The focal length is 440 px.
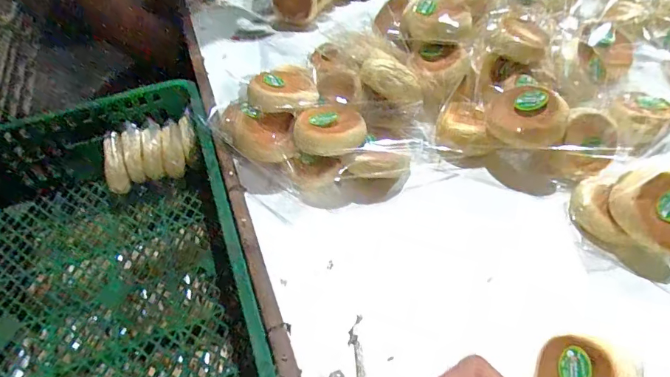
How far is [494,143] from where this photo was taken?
0.587 m

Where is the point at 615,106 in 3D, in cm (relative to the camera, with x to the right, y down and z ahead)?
(38.3, -11.2, 60.5)

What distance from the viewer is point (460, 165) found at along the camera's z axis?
0.606m

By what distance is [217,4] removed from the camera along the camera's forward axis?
0.917 meters

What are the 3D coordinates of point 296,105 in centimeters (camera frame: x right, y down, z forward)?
(-5.0, -10.7, 56.8)

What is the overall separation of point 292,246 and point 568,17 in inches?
23.80

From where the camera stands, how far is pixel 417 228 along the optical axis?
1.833ft

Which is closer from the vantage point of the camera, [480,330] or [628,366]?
[628,366]

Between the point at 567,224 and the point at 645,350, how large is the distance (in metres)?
0.162

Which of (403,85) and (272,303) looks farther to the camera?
(403,85)

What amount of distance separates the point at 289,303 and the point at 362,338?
8.9cm

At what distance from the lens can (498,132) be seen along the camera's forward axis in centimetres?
57.5

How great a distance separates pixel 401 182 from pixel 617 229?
0.840 ft

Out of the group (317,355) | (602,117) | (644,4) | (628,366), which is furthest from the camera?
(644,4)

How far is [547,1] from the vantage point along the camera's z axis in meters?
0.777

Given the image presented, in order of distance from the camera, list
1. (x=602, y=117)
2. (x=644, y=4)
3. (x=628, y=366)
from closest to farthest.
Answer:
(x=628, y=366), (x=602, y=117), (x=644, y=4)

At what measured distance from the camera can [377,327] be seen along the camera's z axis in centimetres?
47.4

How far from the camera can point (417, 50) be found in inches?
26.54

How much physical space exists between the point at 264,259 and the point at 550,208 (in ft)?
1.189

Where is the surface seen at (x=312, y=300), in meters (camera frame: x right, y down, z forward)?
(-0.025, 0.125, 0.496)

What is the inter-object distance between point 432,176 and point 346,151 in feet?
0.410

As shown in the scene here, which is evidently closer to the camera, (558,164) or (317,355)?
(317,355)

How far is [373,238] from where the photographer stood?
0.551 m
